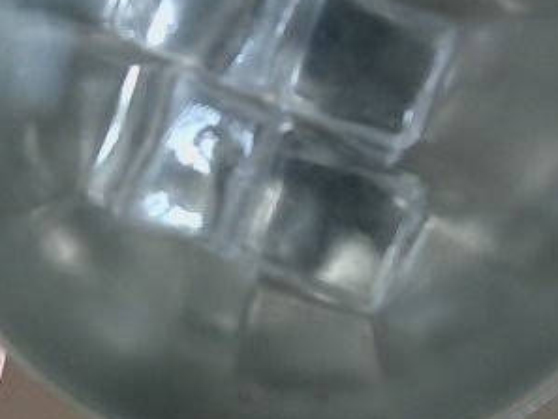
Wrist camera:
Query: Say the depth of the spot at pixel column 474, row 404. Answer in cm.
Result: 11.9cm
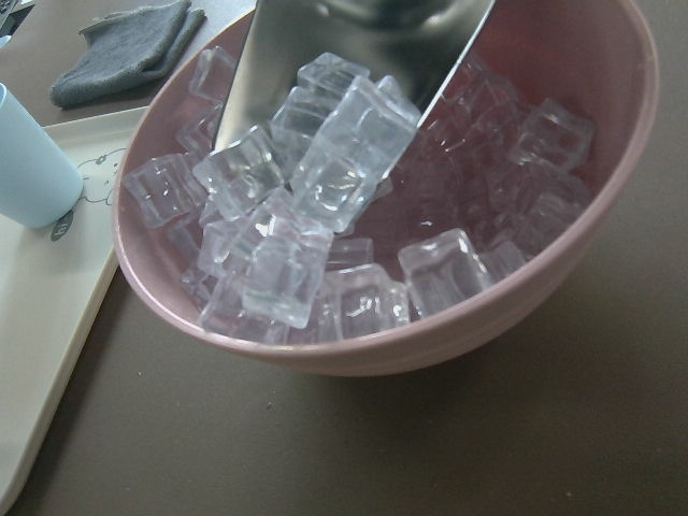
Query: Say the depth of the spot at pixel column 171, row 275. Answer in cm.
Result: 19.2cm
